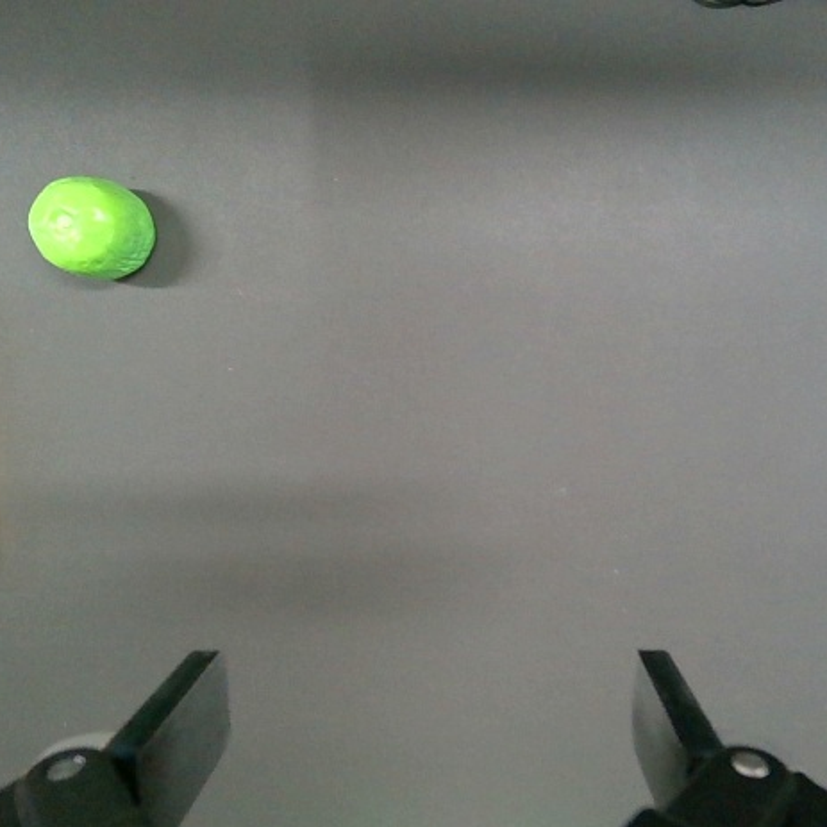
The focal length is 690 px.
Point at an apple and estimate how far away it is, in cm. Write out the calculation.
Pixel: (91, 227)
Opposite edges: (91, 177), (91, 277)
Apparent span = 277 − 177 = 100 px
Real span ≈ 7.0 cm
Depth = focal length × real span ÷ apparent span = 690 × 7.0 ÷ 100 = 48.3 cm
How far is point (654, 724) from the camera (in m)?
0.129
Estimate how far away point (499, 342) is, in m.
0.555
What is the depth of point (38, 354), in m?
0.559
